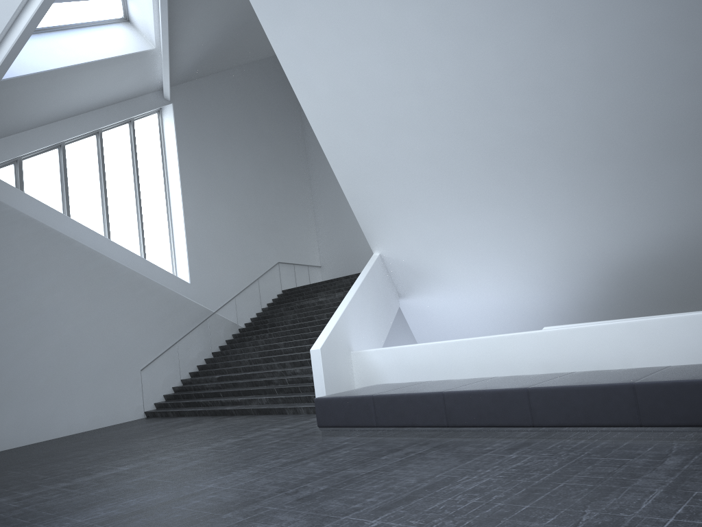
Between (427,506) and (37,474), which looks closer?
(427,506)

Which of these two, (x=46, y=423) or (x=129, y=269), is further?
(x=129, y=269)

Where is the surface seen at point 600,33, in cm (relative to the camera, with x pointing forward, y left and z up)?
(906, -371, 343)

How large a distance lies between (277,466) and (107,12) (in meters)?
13.2

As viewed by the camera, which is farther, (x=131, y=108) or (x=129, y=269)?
(x=131, y=108)

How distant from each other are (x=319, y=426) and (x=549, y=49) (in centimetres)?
689

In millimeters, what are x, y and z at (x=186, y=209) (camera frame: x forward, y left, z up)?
(19298, 5212, 1708)

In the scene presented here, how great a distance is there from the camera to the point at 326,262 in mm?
26401

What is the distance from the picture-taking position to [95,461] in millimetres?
9473

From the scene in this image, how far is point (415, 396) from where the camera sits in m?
7.86

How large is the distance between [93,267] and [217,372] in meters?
4.42

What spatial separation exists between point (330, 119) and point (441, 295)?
21.9 feet

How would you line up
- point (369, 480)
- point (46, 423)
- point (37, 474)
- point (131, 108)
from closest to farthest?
point (369, 480)
point (37, 474)
point (46, 423)
point (131, 108)

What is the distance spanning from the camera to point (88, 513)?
600 cm

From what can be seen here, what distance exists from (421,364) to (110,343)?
8.34 meters

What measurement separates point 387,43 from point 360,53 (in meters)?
0.73

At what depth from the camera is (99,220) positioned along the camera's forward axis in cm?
1685

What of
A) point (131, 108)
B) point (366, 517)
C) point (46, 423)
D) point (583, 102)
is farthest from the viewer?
point (131, 108)

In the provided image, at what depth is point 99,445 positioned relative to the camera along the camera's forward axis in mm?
11450

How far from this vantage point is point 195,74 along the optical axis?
20.5m

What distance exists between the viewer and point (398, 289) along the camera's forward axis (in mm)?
18894

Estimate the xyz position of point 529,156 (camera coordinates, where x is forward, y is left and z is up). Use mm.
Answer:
(11753, -3453, 2061)

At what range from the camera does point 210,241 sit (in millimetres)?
20115
